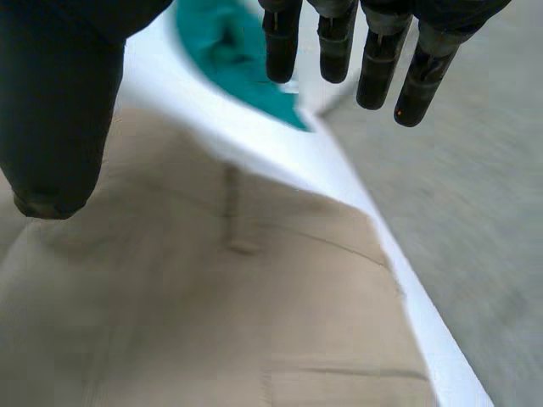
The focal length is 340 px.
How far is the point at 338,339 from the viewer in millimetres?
295

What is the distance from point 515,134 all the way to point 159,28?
593 millimetres

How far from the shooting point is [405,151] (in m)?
0.701

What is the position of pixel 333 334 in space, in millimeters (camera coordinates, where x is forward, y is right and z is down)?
(296, 58, 119)

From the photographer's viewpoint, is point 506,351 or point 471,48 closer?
point 506,351

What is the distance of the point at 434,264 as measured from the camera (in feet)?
1.950

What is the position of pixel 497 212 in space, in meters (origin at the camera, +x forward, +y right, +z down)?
(0.549, 0.380, 0.019)

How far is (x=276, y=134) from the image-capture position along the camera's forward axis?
0.540 meters

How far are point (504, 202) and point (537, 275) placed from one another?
122mm

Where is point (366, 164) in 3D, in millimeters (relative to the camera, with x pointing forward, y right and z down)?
(763, 222, -84)

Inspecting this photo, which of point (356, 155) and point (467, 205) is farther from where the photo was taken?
point (356, 155)

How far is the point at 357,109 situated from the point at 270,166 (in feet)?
1.590

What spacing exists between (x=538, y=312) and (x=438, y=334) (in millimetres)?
142

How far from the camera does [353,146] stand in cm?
80.4

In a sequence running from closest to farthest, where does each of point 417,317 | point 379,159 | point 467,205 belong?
point 417,317 < point 467,205 < point 379,159

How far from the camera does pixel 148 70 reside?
39.0 centimetres

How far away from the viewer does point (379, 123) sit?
30.26 inches

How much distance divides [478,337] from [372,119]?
0.496 metres

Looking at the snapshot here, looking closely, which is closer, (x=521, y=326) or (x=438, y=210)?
(x=521, y=326)

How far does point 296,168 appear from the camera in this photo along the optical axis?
51.0 centimetres

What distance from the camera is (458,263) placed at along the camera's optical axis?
56.9 cm

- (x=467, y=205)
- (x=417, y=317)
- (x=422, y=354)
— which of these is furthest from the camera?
(x=467, y=205)

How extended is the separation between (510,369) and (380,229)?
0.285 m
